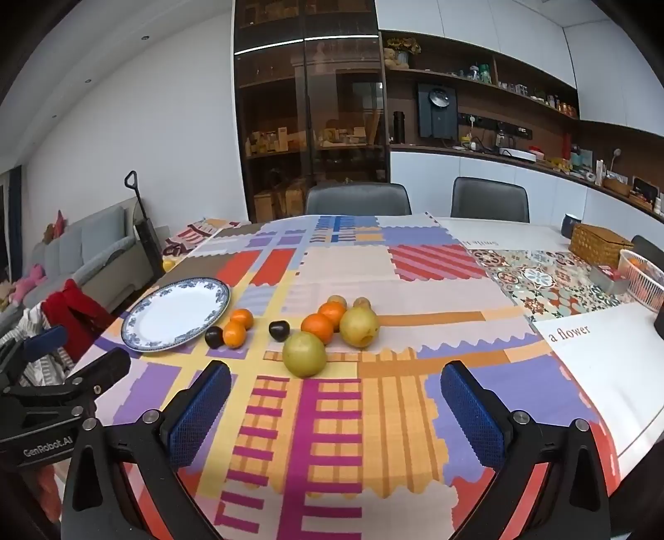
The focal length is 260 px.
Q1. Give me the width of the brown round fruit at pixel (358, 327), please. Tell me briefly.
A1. Somewhere near 4.5 cm.

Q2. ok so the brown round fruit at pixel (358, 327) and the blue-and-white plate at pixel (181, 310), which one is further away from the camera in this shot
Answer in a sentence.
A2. I'd go with the blue-and-white plate.

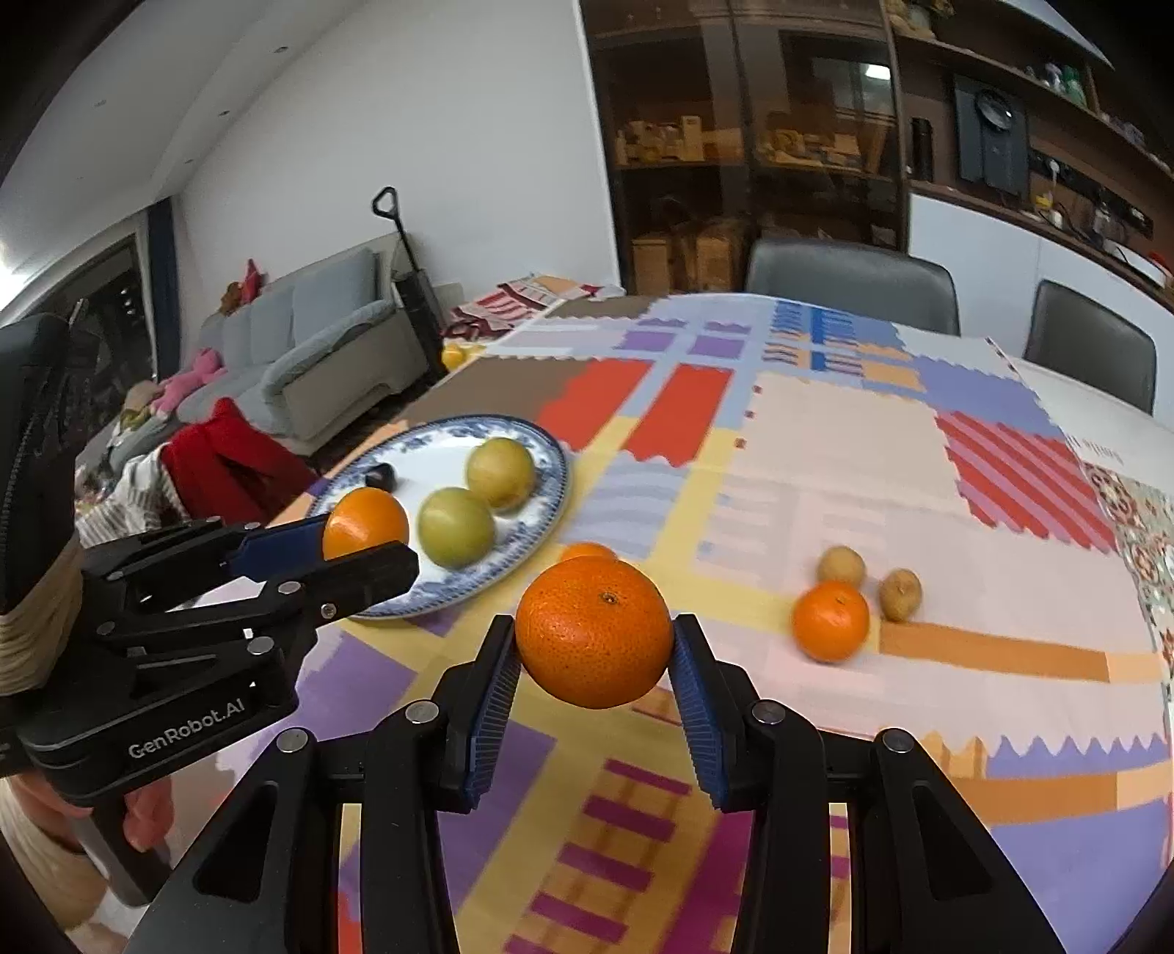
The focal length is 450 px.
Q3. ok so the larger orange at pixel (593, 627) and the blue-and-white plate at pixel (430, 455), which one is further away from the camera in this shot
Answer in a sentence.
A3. I'd go with the blue-and-white plate.

